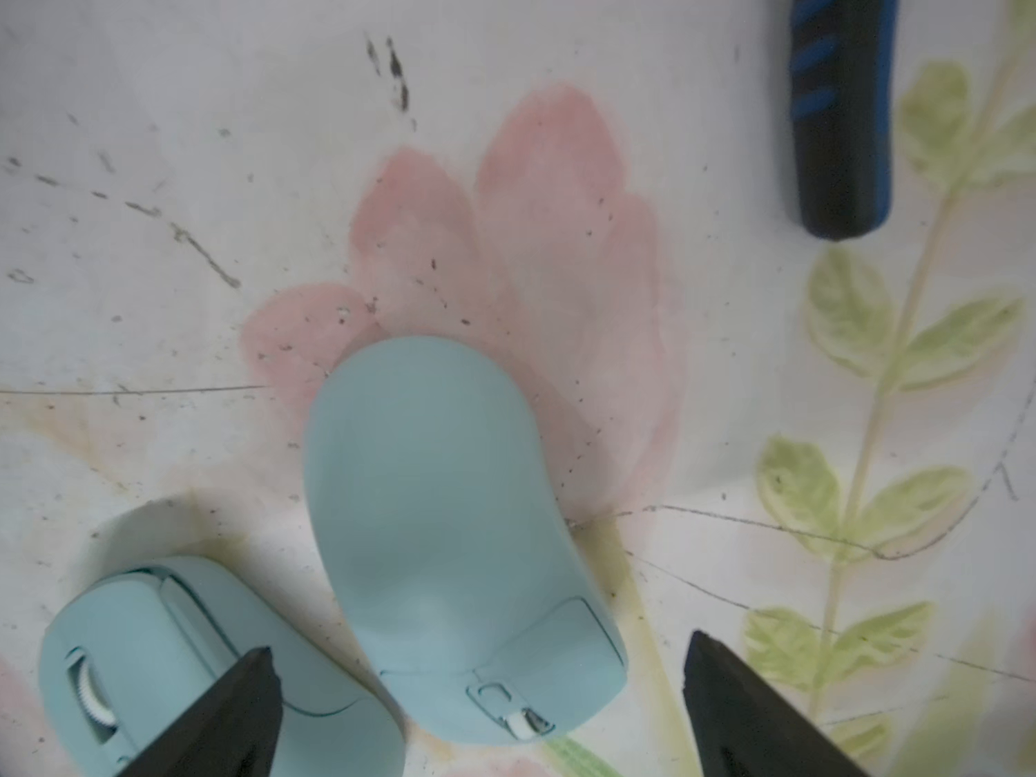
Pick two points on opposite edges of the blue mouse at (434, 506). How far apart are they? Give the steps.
Physical size: about 9.7 cm
Endpoints: (371, 345), (527, 741)
Apparent size = sqrt((527 - 371)^2 + (741 - 345)^2) = 426 px
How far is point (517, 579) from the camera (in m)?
0.096
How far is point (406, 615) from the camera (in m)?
0.097
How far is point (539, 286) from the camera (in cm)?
11.1
